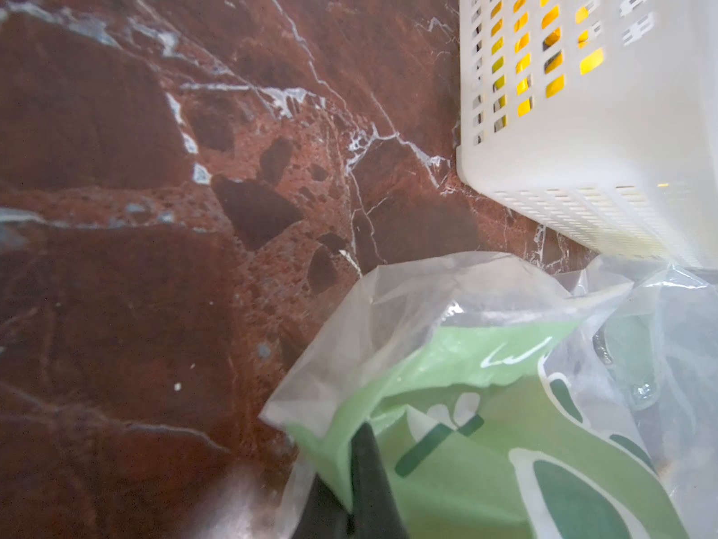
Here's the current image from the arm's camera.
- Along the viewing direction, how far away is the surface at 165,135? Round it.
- 0.09 metres
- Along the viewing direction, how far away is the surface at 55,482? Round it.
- 0.07 metres
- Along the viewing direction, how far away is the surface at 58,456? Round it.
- 0.07 metres
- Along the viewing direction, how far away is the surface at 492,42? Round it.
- 0.17 metres
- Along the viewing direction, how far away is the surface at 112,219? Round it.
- 0.08 metres
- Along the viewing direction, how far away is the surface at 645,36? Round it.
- 0.10 metres
